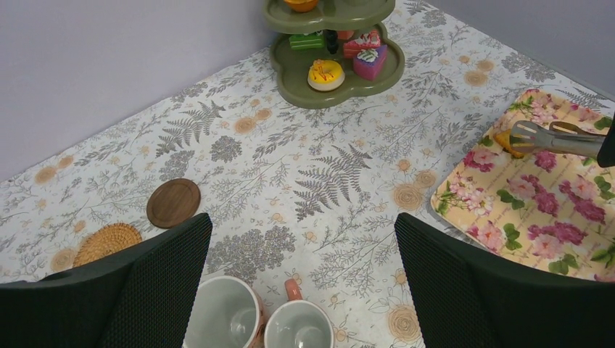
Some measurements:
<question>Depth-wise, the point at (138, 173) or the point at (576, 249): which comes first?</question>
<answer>point at (576, 249)</answer>
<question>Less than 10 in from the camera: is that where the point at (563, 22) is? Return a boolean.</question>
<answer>False</answer>
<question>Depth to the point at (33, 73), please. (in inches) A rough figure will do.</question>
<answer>20</answer>
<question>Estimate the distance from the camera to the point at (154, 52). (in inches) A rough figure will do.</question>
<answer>23</answer>
